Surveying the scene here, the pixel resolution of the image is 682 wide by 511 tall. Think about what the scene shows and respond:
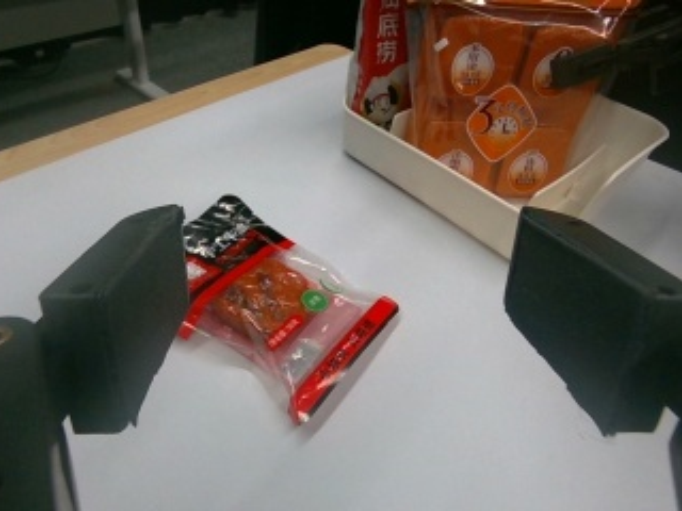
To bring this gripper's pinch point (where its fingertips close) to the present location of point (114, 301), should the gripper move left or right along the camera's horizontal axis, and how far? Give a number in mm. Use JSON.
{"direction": "left", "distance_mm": 35}

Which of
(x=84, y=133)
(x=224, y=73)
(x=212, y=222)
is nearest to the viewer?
(x=212, y=222)

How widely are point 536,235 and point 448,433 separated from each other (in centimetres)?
19.4

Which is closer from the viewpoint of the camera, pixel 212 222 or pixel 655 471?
pixel 655 471

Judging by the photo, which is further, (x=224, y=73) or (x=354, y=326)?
(x=224, y=73)

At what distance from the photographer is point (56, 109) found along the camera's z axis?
1.646 m

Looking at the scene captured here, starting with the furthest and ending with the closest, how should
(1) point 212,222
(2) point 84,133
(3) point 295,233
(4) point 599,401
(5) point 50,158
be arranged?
1. (2) point 84,133
2. (5) point 50,158
3. (3) point 295,233
4. (1) point 212,222
5. (4) point 599,401

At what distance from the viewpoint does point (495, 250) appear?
1.240 feet

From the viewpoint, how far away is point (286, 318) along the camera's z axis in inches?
10.88

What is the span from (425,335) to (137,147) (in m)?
0.304

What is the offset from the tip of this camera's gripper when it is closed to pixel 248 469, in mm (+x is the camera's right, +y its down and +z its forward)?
(-46, 112, 122)

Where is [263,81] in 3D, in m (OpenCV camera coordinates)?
(-0.095, -0.212, 0.560)

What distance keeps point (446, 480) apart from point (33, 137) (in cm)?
174.5

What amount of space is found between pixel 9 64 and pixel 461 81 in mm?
2103

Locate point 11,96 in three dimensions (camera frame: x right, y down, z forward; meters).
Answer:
(-1.236, -0.597, 1.667)

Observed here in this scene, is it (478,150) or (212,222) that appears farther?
(478,150)

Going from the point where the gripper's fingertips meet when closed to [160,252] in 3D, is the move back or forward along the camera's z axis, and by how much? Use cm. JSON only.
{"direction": "back", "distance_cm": 1.9}

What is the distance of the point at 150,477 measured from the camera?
0.722 ft

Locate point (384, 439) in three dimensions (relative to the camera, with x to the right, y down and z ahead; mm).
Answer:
(23, 100, 252)

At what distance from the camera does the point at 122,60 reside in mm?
1986

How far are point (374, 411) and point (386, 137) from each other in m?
0.226

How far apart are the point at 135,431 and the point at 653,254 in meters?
0.418

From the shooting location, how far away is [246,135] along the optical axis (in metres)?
0.454

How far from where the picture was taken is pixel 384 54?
1.250ft

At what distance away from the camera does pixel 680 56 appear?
12.77 inches

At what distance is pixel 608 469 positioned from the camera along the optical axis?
0.259m

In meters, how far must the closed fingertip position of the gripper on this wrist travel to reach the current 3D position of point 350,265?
0.237
